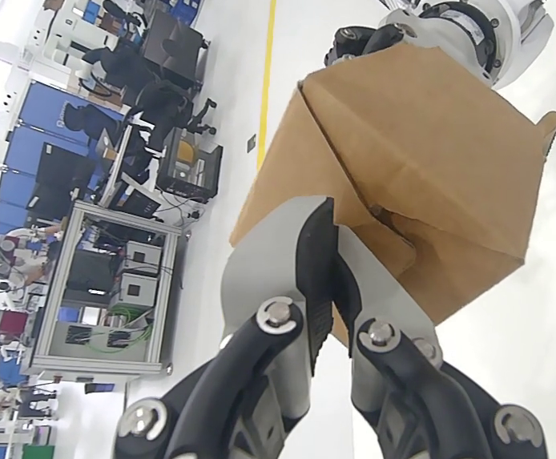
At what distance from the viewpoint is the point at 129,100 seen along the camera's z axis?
4.053 metres

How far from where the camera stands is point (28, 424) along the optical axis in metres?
6.527

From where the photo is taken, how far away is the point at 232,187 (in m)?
2.875

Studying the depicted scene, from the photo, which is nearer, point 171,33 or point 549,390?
point 549,390

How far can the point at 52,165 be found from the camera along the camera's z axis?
2.995 m

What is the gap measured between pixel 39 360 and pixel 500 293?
2957 mm

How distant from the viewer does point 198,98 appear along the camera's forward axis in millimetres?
4303

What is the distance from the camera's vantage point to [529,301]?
1.322 feet

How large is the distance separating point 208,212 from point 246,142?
66.1cm

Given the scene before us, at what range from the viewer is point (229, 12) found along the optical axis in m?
4.244

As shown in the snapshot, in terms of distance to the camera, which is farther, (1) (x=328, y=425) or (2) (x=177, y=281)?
(2) (x=177, y=281)

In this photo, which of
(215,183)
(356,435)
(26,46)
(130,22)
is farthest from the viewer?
(26,46)

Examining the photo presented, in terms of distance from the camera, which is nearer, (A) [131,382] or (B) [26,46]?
(A) [131,382]

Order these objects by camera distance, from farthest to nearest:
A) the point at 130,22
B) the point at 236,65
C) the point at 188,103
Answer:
the point at 130,22 > the point at 188,103 > the point at 236,65

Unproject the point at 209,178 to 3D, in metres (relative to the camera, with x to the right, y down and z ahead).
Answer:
(-0.542, -0.410, 3.152)

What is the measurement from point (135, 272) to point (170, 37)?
2.738m

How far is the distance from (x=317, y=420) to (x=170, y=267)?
200.2cm

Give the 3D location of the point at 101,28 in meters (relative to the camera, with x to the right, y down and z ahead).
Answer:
(-2.006, -2.284, 4.523)

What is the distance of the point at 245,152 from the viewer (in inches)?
111.96

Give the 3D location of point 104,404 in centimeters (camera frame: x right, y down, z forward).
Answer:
(-187.2, 189.5, 428.9)

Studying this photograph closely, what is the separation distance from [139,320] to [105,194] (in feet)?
3.289

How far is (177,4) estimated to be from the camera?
590.3 cm

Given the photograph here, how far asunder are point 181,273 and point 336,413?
212.9 cm
